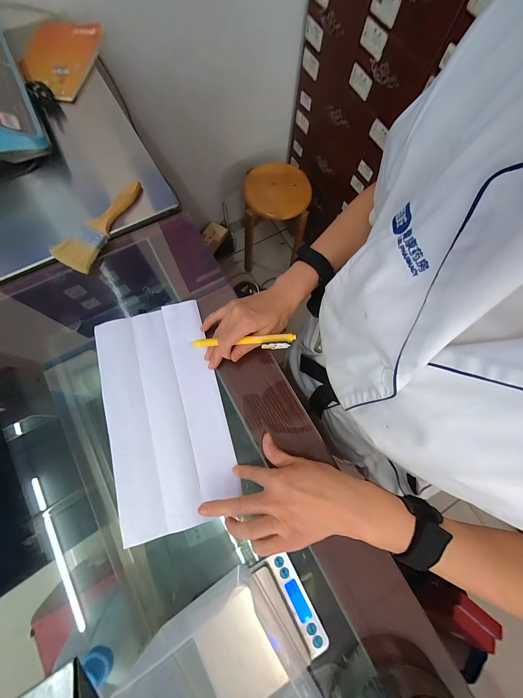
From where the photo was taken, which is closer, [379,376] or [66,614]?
[379,376]

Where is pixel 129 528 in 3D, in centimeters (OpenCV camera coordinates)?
(-16.2, 21.9, 31.6)

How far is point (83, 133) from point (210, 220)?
743 mm

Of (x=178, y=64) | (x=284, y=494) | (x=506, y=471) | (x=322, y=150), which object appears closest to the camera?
(x=506, y=471)

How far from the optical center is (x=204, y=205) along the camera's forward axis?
1.269m

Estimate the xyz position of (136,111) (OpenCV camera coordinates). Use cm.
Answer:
(-37.9, -72.2, 78.3)

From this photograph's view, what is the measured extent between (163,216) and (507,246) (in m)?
0.462

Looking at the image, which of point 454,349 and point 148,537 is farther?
point 148,537

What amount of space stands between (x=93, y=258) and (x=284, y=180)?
100.9cm

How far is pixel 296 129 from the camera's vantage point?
1.195 metres

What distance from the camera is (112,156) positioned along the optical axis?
0.739m

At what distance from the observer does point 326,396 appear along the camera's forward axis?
40.9 centimetres

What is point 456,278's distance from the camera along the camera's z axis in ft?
0.528

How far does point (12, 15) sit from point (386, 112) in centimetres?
92.2

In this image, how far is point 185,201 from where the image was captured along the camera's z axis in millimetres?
1199

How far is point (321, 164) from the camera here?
1.101m

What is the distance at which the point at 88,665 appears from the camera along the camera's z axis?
1.701 ft

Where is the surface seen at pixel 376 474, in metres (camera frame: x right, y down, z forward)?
(0.176, 0.191, 0.394)

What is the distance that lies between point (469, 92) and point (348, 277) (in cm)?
14.3

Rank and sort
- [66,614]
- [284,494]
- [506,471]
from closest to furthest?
1. [506,471]
2. [284,494]
3. [66,614]

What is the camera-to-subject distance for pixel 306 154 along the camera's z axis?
1.183m

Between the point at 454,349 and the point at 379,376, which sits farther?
the point at 379,376

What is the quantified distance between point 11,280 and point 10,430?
1749mm
